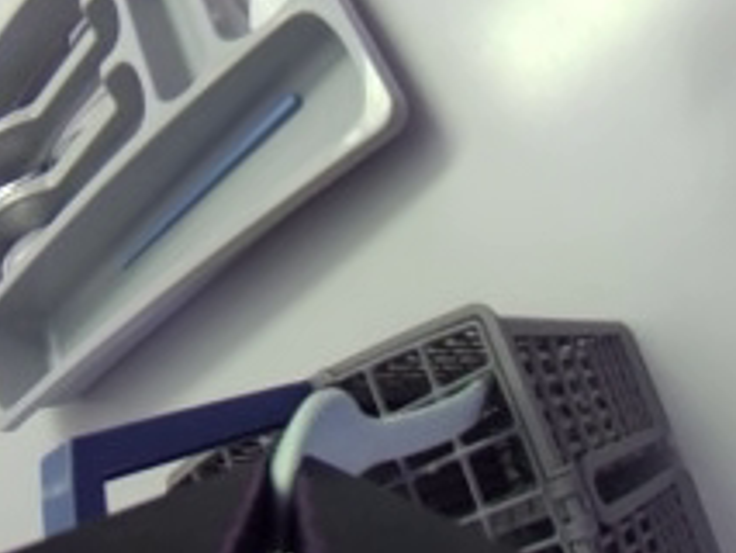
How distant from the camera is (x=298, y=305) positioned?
402 millimetres

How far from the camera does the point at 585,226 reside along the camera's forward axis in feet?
1.018

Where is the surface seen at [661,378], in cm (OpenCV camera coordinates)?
(11.4, 3.9, 28.7)

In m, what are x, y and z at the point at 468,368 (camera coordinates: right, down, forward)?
(0.027, 0.024, 0.207)

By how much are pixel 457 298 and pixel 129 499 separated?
0.903 feet

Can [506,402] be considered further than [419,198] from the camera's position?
No

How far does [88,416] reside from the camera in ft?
1.692

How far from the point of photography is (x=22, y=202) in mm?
516

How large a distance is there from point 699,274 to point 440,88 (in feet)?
0.483

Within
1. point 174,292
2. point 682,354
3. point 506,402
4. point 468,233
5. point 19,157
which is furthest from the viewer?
point 19,157

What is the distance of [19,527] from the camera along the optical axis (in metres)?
0.575

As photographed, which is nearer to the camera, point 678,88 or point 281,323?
point 678,88

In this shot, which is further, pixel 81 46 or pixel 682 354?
pixel 81 46

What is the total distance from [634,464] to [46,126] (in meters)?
0.476

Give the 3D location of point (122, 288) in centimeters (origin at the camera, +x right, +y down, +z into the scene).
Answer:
(-16.0, 0.8, 49.4)

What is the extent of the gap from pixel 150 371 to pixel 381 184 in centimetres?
20.3

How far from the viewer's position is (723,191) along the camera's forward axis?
276 millimetres

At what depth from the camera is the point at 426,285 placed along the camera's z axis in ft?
1.167

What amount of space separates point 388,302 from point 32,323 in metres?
0.302

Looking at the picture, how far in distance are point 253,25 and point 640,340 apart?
0.266 m

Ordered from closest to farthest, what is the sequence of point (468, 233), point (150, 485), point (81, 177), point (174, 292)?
point (468, 233) → point (174, 292) → point (150, 485) → point (81, 177)

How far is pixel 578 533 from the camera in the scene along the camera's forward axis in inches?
7.14

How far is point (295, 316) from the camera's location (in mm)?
403
